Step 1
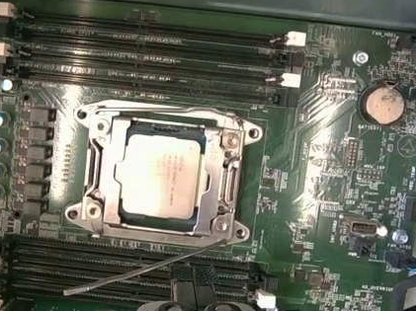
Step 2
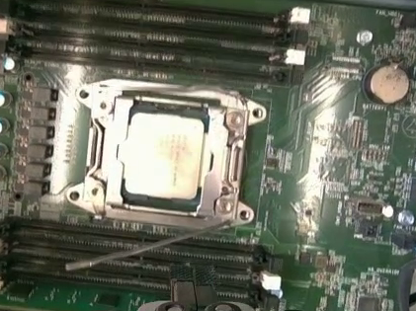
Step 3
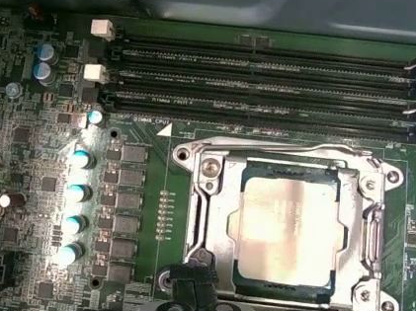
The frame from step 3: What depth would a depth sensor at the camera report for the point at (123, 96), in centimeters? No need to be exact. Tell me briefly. Maybe 18 centimeters.
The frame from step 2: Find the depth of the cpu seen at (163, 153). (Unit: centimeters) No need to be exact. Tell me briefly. Close to 21 centimeters.
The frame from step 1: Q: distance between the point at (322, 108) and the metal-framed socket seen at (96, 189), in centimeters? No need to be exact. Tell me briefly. Around 13 centimeters.
